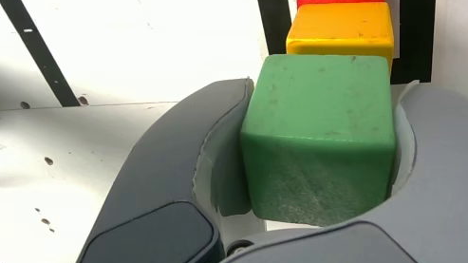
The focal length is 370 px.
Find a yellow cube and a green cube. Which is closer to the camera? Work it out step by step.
Yellow cube: at (334, 28), depth ≈ 15.0 cm
Green cube: at (319, 140), depth ≈ 9.1 cm
Comparison: 9.1 < 15.0
Answer: green cube
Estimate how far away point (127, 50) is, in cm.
26.4
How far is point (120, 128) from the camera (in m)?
0.314
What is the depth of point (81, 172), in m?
0.364
